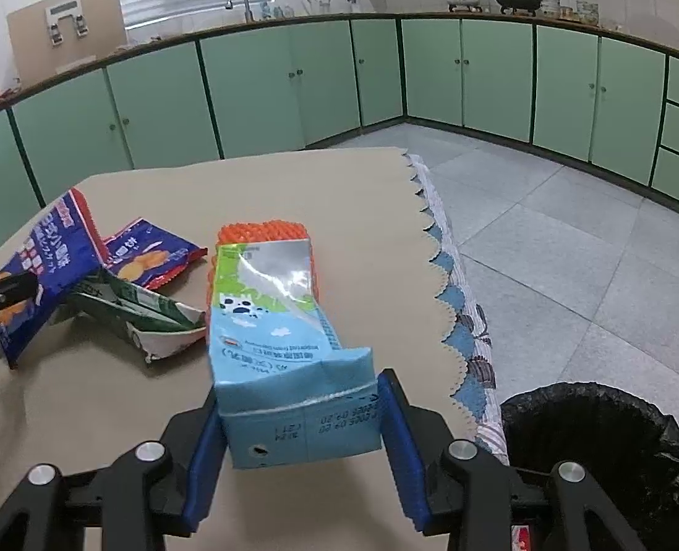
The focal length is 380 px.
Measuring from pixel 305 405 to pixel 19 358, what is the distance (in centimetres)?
26.1

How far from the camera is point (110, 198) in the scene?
459 millimetres

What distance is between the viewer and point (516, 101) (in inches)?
71.28

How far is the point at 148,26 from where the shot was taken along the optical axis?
158.5 cm

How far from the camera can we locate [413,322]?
0.709 feet

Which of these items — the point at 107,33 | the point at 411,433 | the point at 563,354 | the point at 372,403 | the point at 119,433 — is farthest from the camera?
the point at 107,33

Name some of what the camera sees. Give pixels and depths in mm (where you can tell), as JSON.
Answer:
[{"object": "black-lined bin", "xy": [608, 472]}, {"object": "light blue milk carton", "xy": [281, 349], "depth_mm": 118}]

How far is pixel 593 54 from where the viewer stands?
4.303 ft

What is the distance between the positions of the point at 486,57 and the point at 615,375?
1833mm

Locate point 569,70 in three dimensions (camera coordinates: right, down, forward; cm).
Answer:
(119.6, -103.8, 146.7)

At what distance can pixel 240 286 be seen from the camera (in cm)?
14.7

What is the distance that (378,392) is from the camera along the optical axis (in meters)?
0.111

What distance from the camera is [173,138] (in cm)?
153.1

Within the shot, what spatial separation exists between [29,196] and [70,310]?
1.467 meters

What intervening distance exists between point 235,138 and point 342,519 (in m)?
1.860

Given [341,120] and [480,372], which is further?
[341,120]

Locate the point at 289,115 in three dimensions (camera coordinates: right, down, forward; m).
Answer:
(-0.255, -0.852, 1.879)

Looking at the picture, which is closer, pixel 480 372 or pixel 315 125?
pixel 480 372
